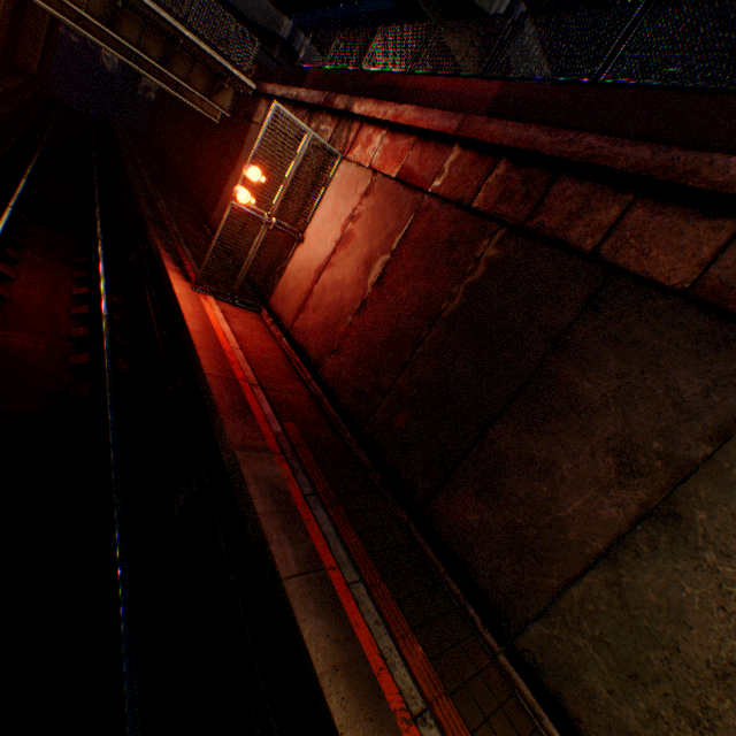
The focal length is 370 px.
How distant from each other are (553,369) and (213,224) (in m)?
15.9

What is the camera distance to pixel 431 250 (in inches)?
279

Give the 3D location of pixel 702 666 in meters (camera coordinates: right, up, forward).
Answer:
(3.24, -2.90, 3.57)

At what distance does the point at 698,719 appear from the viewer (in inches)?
139

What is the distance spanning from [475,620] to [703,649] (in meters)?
2.39

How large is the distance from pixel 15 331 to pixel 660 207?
409 inches

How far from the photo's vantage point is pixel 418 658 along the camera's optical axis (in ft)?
13.5

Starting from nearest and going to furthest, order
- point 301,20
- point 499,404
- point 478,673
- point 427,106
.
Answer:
point 478,673
point 499,404
point 427,106
point 301,20

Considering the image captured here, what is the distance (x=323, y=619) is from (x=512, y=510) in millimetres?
2816

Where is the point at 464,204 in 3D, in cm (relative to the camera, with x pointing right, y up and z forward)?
(175, 298, 670)

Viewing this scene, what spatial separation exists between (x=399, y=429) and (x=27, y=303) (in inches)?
317

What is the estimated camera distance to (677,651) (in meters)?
3.70

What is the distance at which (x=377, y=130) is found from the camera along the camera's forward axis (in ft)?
29.6

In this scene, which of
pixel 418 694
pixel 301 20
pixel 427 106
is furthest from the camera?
pixel 301 20

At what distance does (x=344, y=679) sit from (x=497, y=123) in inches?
319

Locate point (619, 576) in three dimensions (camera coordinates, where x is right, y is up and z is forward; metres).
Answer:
(2.83, -2.35, 4.14)

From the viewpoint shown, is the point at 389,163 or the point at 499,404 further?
the point at 389,163

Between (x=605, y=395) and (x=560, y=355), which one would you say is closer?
(x=605, y=395)

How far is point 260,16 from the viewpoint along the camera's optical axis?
31.6m

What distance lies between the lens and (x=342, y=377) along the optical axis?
8.14 meters

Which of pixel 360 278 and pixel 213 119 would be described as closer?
pixel 360 278

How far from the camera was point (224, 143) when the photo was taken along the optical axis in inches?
690

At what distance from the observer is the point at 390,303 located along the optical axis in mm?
7574
